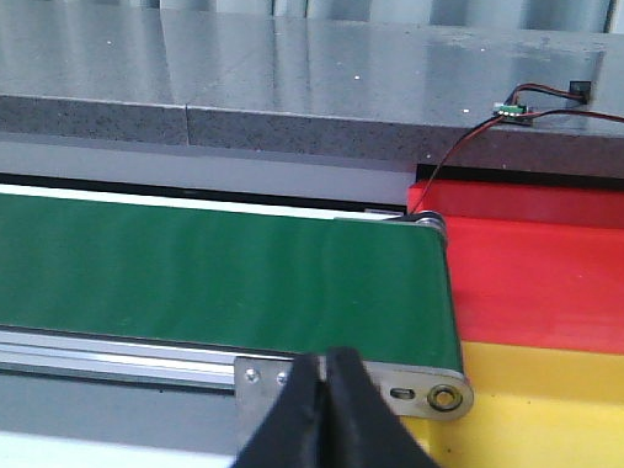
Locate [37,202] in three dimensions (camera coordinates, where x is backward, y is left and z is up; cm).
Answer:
(-43.5, 19.4, 2.2)

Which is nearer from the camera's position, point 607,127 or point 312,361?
point 312,361

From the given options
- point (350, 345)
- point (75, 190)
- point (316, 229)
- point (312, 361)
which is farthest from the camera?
point (75, 190)

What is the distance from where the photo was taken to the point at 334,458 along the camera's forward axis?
9.1 centimetres

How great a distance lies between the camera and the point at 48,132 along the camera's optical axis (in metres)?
0.596

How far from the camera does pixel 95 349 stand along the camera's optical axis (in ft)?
0.991

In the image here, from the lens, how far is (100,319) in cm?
31.4

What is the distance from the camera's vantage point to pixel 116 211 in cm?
42.6

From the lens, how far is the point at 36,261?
0.365 m

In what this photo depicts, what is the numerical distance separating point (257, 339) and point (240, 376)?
2.0cm

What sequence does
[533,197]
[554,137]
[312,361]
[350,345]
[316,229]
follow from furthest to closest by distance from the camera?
[533,197], [554,137], [316,229], [350,345], [312,361]

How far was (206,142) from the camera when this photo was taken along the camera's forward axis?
58.0 cm

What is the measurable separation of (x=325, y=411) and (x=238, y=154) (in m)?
0.516

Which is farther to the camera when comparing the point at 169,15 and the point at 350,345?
the point at 169,15

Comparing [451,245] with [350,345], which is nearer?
[350,345]

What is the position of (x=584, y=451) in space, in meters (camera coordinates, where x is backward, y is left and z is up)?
(-0.330, -0.147, -0.118)

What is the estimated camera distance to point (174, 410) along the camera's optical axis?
354 mm

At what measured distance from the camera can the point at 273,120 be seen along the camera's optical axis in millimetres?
560

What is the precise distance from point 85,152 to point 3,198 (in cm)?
18.0

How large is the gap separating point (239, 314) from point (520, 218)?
0.352m

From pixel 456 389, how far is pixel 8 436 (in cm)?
24.1

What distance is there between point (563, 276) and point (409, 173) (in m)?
0.168

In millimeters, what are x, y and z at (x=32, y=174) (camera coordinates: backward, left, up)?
(-637, 290, 62)
